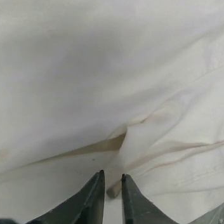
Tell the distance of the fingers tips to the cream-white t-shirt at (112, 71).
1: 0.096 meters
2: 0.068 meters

2: 0.068 meters

